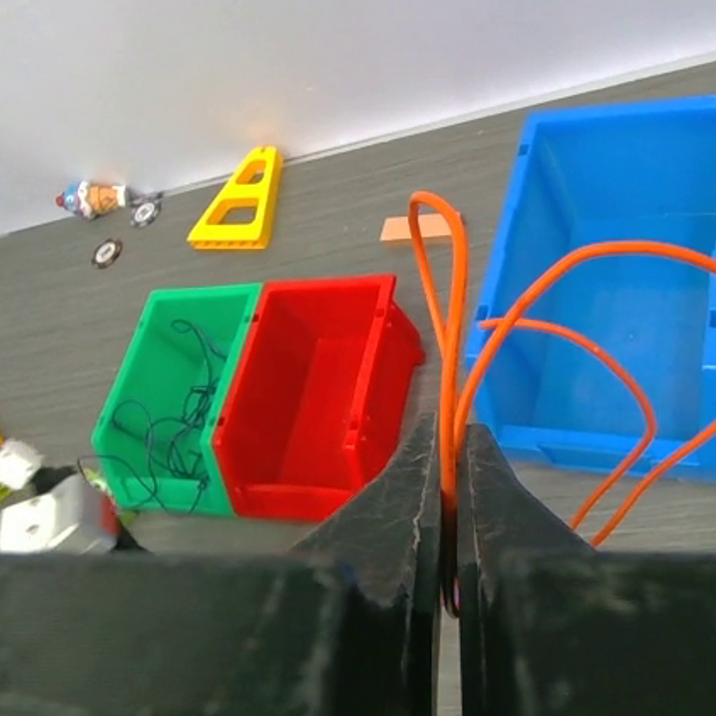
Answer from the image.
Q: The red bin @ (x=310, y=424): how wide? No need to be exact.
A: approx. 13 centimetres
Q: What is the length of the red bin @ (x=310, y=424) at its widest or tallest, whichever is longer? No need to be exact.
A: approx. 19 centimetres
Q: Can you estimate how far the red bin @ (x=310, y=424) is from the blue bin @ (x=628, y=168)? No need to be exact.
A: approx. 32 centimetres
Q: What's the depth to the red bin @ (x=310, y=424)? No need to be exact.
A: approx. 61 centimetres
